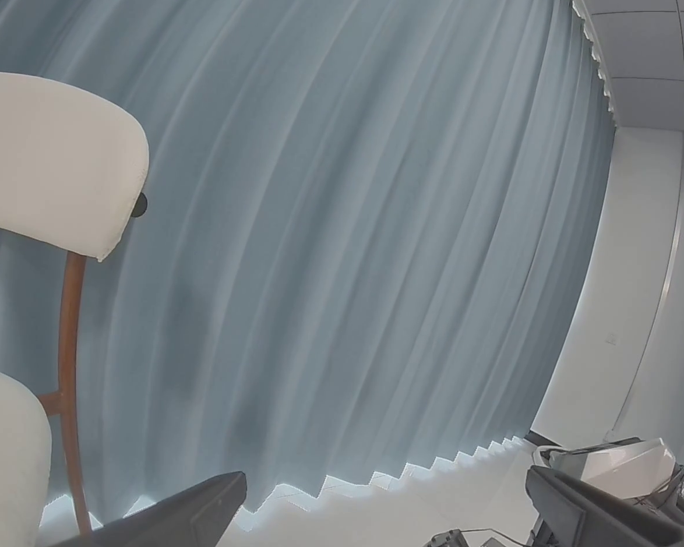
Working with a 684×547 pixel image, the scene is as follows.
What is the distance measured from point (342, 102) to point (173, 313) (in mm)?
549

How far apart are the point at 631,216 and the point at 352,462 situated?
2.19m

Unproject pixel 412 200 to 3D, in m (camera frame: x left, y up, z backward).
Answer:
(-0.178, 0.190, -0.764)

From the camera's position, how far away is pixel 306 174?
24.86 inches

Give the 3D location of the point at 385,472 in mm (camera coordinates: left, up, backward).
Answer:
(-151, -740, -962)

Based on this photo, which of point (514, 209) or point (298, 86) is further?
point (514, 209)

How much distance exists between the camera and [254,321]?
0.64 meters

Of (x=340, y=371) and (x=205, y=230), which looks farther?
(x=340, y=371)

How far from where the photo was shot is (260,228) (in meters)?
0.60

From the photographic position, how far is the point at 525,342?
1.29m

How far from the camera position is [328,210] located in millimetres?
648

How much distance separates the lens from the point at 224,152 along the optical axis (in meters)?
0.53

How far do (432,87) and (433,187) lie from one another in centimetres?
28.2

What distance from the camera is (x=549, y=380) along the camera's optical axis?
163.2 centimetres

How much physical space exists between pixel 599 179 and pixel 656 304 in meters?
0.86

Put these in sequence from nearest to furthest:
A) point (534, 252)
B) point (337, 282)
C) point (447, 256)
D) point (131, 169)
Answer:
point (131, 169) → point (337, 282) → point (447, 256) → point (534, 252)

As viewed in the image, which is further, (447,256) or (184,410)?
(447,256)

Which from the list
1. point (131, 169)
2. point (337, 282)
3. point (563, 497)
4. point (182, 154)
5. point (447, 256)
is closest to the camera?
point (563, 497)

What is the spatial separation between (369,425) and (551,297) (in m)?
1.18

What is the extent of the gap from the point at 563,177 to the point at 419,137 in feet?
3.07

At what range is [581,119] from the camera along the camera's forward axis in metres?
1.22

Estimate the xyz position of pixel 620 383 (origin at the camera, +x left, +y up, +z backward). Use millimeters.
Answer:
(-1715, -617, -1298)

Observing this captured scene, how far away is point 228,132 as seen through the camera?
0.54 m
